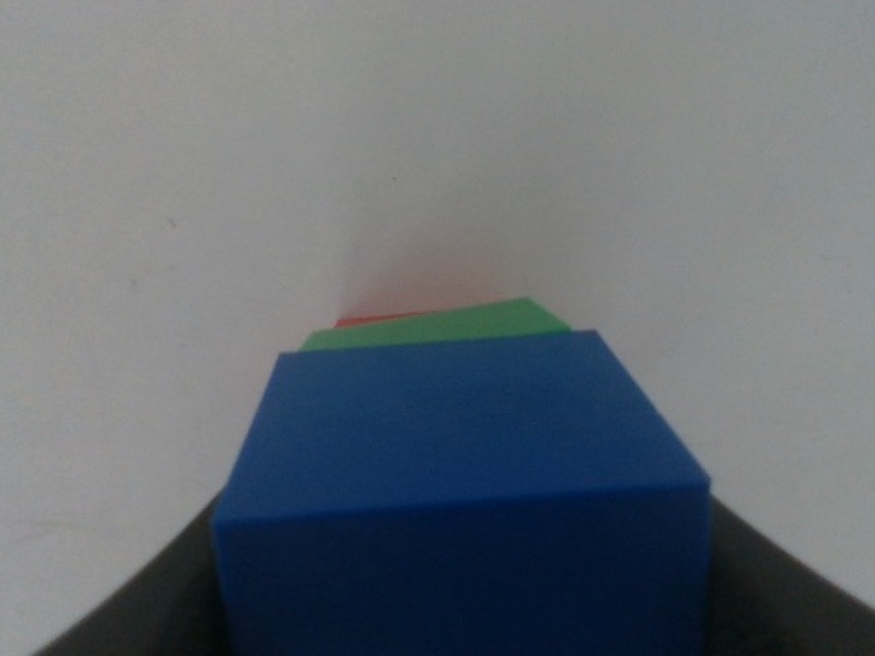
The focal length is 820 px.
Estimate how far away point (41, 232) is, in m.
0.230
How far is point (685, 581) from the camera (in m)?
0.100
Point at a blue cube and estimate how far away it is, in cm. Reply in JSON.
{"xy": [463, 516], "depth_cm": 10.2}
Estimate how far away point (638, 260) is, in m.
0.237
